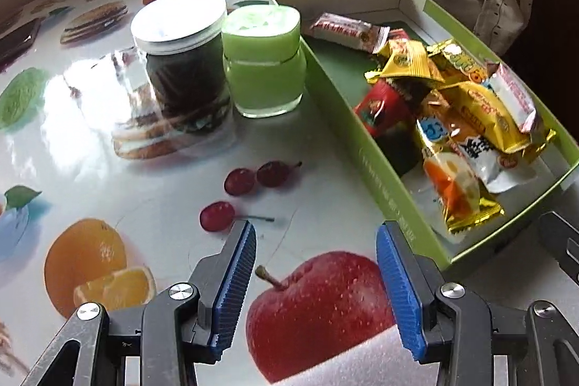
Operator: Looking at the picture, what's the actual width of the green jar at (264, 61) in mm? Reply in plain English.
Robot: 50mm wide.
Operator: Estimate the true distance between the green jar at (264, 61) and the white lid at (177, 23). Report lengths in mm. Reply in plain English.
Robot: About 69mm apart.
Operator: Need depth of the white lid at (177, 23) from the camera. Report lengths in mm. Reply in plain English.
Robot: About 189mm.
